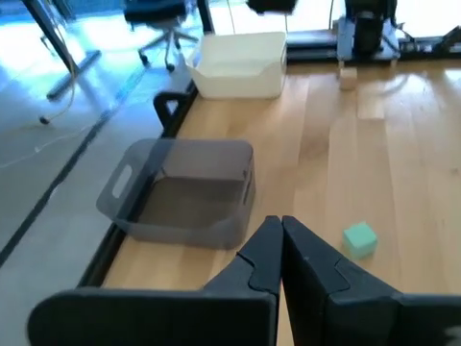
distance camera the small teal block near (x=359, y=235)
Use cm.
~38.1 centimeters
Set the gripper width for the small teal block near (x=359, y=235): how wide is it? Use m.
~0.036 meters
